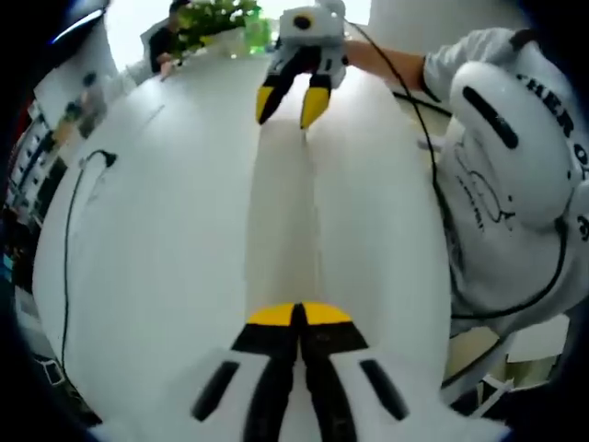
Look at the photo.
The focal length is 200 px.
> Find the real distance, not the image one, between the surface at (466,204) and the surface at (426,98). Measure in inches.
around 92.1 inches
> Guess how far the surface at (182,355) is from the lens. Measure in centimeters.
around 11.9 centimeters
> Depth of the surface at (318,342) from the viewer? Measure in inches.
around 2.6 inches
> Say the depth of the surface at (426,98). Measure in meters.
around 1.550 meters
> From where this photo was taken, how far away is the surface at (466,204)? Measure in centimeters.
around 16.4 centimeters
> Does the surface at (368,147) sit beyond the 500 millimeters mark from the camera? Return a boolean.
false
